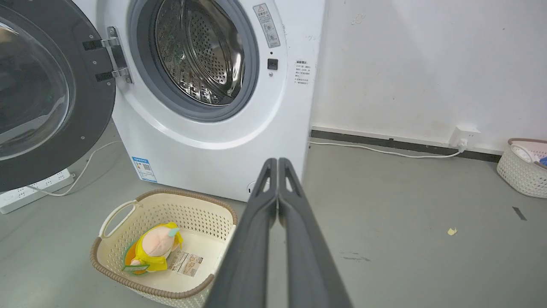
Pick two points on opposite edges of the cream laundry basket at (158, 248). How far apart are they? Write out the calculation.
Actual span ≈ 25.8 cm
Edges: (140, 294), (182, 191)
Span in pixels = √((182 - 140)² + (294 - 191)²) = 111 px
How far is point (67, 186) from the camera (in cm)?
80.9
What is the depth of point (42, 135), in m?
0.455
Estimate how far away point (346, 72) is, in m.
0.903
